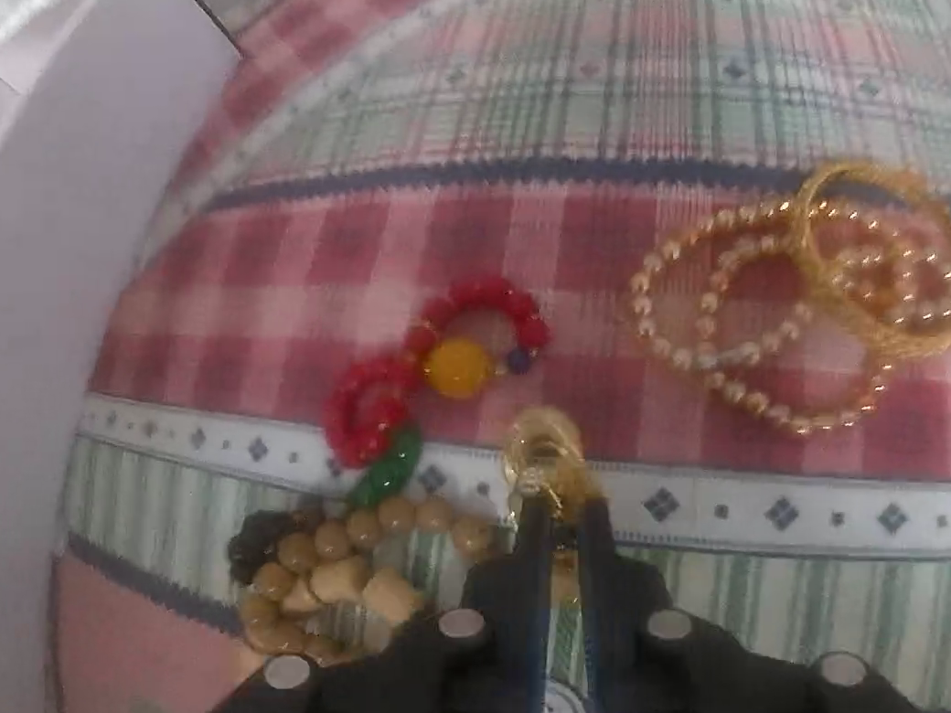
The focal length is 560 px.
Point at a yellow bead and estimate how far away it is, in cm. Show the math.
Position in the image: (456, 368)
Edges: (439, 393), (476, 342)
Size in the image = sqrt((476 - 439)**2 + (393 - 342)**2) = 63 px
Physical size ~ 1.8 cm
Depth = focal length * physical size / size in the image = 560 * 1.8 / 63 = 16.0 cm
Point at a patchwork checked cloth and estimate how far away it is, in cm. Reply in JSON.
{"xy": [481, 71], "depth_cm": 20.1}
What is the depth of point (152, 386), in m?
0.190
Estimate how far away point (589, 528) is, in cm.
10.7
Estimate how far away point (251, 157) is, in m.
0.214
